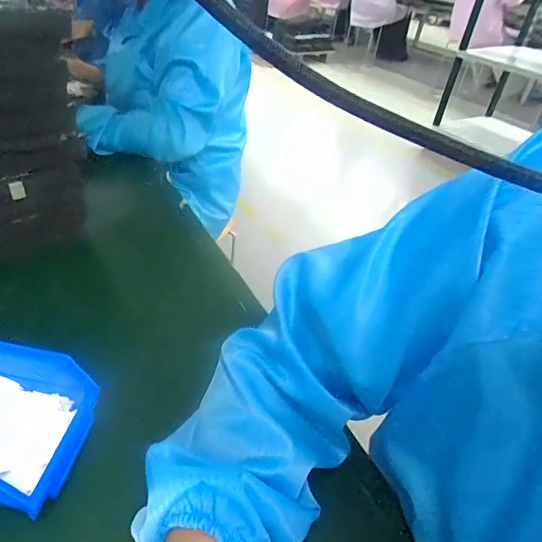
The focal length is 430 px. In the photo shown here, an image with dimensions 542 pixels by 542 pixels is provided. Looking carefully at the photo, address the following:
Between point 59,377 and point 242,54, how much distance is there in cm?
71.4

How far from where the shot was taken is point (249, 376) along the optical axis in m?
0.340

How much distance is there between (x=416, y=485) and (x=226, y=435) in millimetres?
135

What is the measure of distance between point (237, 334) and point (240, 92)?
2.171ft

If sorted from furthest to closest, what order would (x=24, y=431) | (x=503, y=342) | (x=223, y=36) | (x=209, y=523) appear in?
(x=223, y=36)
(x=24, y=431)
(x=209, y=523)
(x=503, y=342)

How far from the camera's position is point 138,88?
842 millimetres

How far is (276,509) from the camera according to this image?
0.292 metres

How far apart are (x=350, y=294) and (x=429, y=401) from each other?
79 mm

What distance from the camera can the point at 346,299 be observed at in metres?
0.299

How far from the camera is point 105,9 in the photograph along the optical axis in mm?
1388

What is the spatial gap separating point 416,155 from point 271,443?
2512mm

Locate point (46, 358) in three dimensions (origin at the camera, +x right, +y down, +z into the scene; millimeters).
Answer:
(-189, 73, 343)

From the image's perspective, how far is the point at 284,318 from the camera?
0.331 m

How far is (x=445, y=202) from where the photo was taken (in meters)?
0.269

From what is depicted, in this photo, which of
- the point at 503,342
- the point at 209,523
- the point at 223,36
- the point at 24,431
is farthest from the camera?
the point at 223,36

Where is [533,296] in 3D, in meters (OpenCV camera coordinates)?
(0.122, 0.012, 0.223)

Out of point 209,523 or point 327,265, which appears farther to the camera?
point 327,265

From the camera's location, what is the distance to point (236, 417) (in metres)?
0.319

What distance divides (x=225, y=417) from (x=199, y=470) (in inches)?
2.25

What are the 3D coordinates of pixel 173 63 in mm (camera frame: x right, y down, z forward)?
(-173, -363, 739)

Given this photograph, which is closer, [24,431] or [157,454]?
[157,454]

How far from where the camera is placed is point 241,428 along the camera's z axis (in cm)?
31.4

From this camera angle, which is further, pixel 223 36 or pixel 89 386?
pixel 223 36
